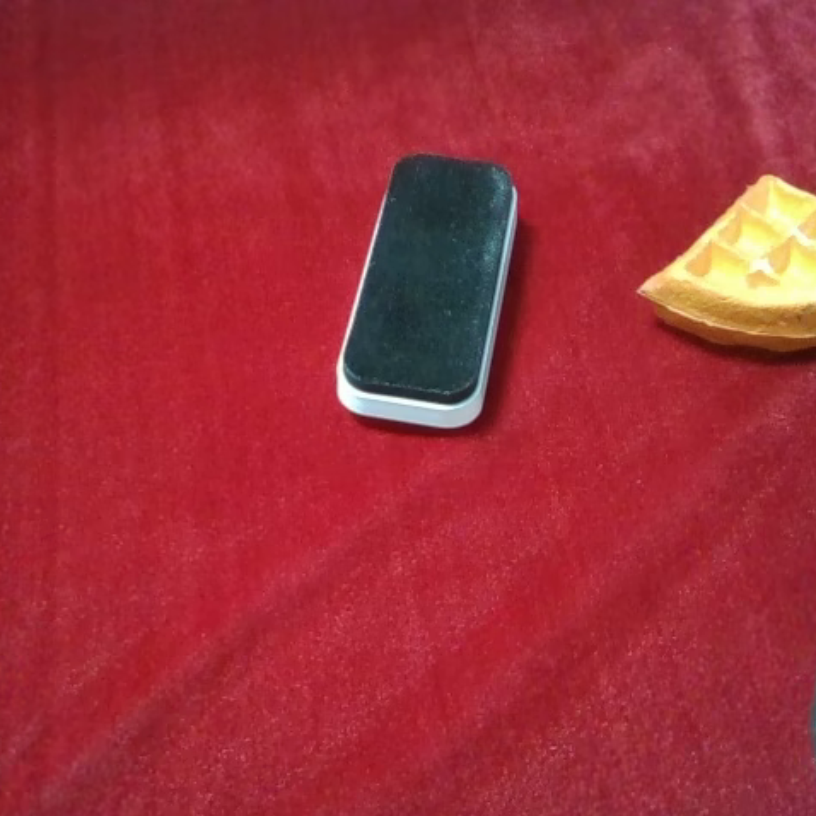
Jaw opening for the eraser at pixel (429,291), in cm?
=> 6 centimetres
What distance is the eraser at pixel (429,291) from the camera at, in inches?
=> 17 inches
